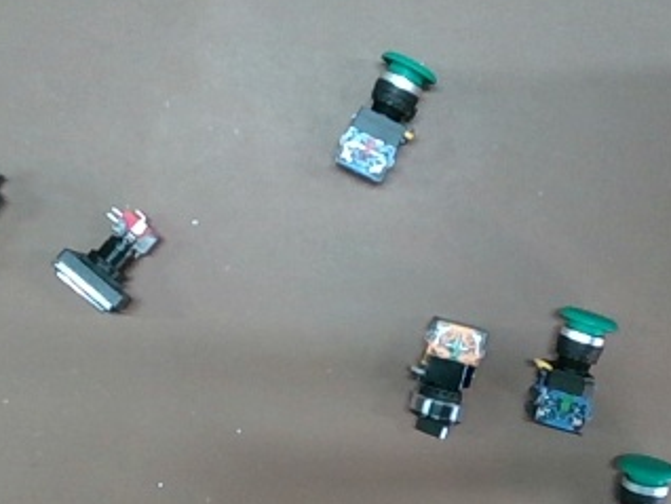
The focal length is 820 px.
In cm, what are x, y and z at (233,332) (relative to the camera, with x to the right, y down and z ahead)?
(-7.0, 5.5, 55.2)

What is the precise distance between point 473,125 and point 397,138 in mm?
58

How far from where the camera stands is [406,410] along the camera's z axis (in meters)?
0.555

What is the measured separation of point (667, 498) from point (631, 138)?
0.816ft

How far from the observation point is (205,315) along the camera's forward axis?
55.2cm

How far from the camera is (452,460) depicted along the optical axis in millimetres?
556

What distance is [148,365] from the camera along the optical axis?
21.76 inches

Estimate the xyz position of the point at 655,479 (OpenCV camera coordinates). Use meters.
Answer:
(0.210, 0.150, 0.531)

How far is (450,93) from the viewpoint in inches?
21.58

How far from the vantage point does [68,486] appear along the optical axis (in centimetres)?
55.5

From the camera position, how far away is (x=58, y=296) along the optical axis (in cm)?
55.1

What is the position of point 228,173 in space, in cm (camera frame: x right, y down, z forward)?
(-7.1, -5.1, 54.9)

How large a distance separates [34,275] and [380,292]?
23.5 centimetres

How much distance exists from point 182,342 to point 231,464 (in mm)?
91

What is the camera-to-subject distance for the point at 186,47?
0.546 metres

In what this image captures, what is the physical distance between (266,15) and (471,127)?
153 millimetres

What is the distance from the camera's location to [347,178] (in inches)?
21.64

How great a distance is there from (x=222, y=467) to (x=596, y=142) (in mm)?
334
